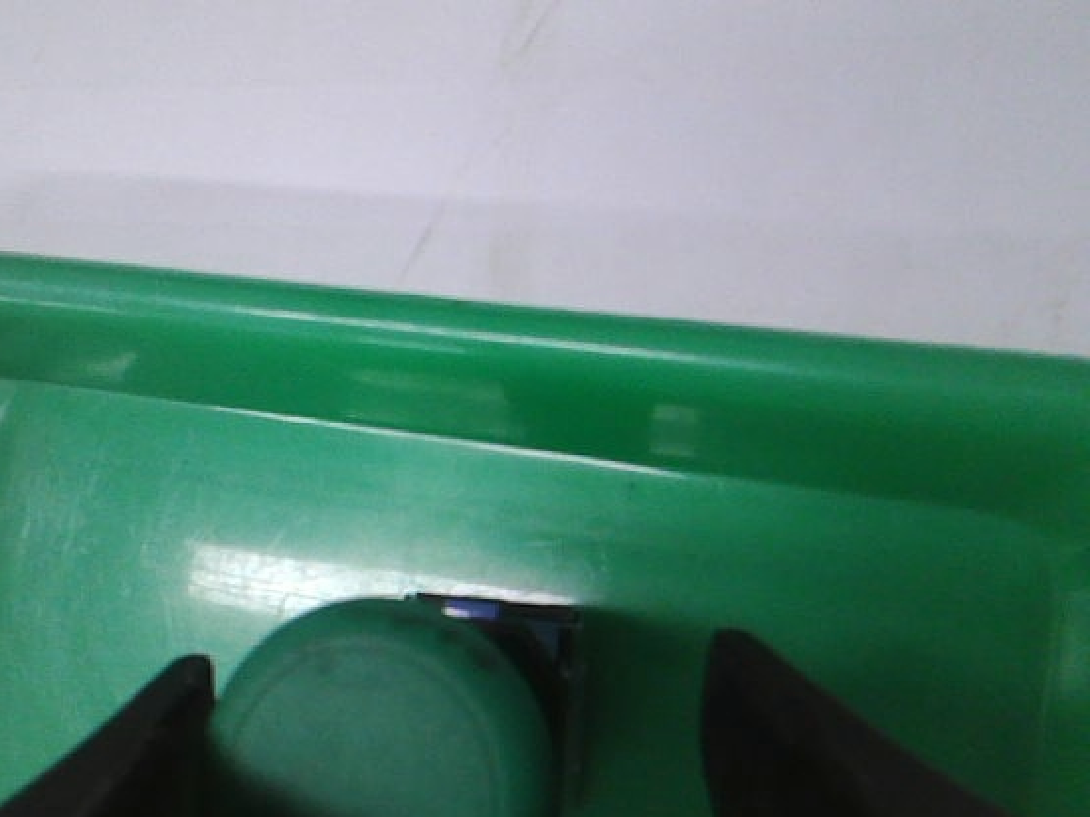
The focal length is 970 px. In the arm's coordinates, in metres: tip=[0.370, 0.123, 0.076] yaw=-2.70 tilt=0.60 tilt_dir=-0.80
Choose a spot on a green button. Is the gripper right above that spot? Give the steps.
Green button: pixel (380, 802)
Where the gripper would land: (475, 719)
Gap right in the picture ~ -0.005 m
Gap up in the picture ~ -0.006 m
Picture right, in the arm's axes = (cos(yaw), sin(yaw)) = (cos(-2.70), sin(-2.70)) = (-0.904, -0.427)
Picture up, in the arm's axes = (-sin(yaw), cos(yaw)) = (0.427, -0.904)
Move = gap right * picture right + gap up * picture up = -0.005 * (-0.904, -0.427) + (-0.006) * (0.427, -0.904) = (0.002, 0.008) m
Target = tip + move = (0.370, 0.123) + (0.002, 0.008) = (0.372, 0.131) m
Length of the move = sqrt(0.002**2 + 0.008**2) = 0.008 m
Lined up (within 0.02 m)? 0.008 < 0.02, so yes
